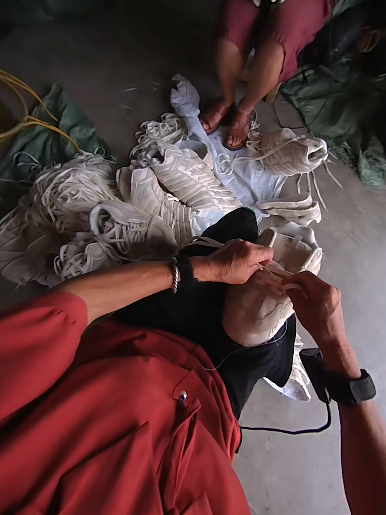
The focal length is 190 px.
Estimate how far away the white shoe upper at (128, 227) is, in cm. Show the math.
Opposite edges: (90, 212), (177, 253)
Actual size ≈ 34.0 cm
Apparent size = √((177 - 90)² + (253 - 212)²) = 96 px
Depth = focal length × actual size / apparent size = 190 × 34.0 / 96 = 67.3 cm
